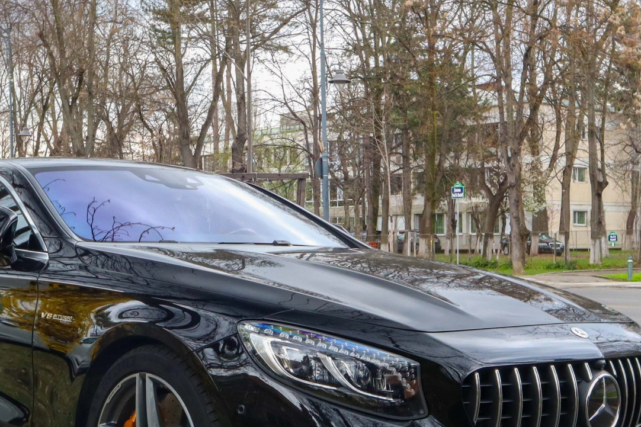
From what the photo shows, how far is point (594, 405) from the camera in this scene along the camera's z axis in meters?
3.76

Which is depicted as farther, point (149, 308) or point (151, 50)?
point (151, 50)

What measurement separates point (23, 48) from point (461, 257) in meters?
24.1

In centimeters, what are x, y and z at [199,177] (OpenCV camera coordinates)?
(-62, -18, 560)

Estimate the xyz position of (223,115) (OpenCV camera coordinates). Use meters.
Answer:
(-3.84, -3.87, 43.39)

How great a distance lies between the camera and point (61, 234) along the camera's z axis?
14.9 ft

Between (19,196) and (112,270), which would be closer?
(112,270)

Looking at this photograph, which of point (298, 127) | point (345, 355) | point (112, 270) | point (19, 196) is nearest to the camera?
point (345, 355)

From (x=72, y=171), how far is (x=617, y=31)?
1208 inches

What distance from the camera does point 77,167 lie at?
518 cm

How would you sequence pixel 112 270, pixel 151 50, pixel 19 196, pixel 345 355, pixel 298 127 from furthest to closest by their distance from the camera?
pixel 298 127, pixel 151 50, pixel 19 196, pixel 112 270, pixel 345 355

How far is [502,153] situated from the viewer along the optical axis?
44.7 meters

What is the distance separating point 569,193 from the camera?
50.6m

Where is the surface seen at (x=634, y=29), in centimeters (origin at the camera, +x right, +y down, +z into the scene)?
(951, -558, 3476)

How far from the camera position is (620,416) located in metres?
3.88

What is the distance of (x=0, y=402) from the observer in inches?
178

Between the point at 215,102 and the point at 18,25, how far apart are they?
25.6 ft

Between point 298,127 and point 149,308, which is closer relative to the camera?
point 149,308

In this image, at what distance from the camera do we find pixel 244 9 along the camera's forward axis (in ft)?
113

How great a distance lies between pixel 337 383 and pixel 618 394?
1066 mm

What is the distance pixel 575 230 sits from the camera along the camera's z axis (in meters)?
81.8

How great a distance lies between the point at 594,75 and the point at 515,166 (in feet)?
22.5

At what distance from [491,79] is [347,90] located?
912 centimetres
